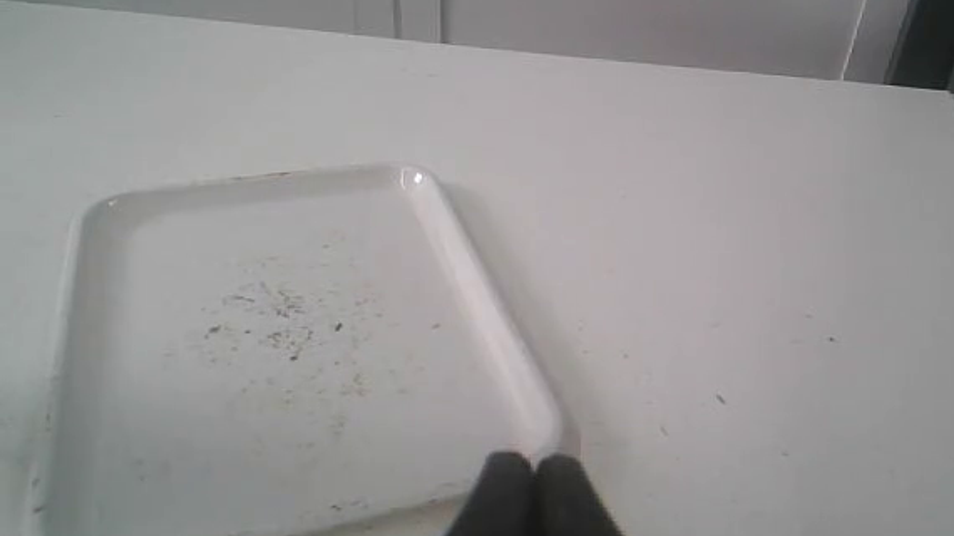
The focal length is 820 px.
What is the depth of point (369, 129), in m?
0.569
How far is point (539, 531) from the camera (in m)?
0.094
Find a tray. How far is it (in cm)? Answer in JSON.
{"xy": [102, 483], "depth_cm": 31.7}
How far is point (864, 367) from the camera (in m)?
0.389
